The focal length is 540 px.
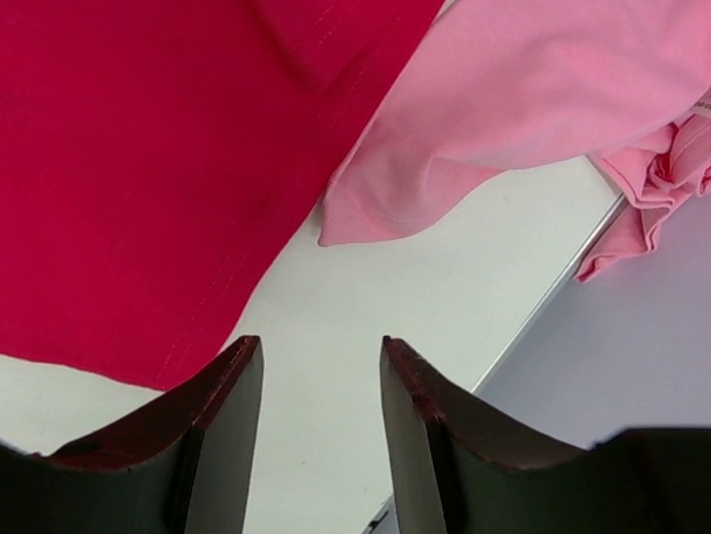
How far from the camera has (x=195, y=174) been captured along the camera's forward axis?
0.22m

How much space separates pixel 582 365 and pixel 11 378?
37.2 centimetres

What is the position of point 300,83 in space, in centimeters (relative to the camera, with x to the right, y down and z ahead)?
(-2.2, -7.4, 21.6)

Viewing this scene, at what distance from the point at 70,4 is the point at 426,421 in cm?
17.4

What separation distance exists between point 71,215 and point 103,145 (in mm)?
31

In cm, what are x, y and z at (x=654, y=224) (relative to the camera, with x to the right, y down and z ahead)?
(19.7, -2.8, 36.6)

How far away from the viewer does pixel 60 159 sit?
0.19 metres

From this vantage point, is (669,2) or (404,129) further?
(669,2)

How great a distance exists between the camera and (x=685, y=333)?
36.9 centimetres

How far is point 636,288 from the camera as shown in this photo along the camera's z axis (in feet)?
1.31

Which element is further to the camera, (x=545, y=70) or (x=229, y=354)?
(x=545, y=70)

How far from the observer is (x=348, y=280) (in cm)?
28.7

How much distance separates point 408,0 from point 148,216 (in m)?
0.14

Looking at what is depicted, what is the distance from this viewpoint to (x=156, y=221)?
22.1 cm

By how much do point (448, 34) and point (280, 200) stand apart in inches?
4.04

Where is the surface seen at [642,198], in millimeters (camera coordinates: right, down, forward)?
(177, -42, 344)

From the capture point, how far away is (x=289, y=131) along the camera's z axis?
22.6cm

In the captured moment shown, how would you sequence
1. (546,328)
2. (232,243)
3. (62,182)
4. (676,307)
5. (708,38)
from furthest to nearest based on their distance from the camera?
(546,328)
(676,307)
(708,38)
(232,243)
(62,182)

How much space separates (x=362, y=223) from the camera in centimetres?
25.7

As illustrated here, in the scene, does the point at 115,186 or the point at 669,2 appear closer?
the point at 115,186

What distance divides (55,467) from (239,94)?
0.622ft

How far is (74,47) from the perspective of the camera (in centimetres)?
17.7

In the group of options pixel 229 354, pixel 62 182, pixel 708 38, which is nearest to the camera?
pixel 229 354
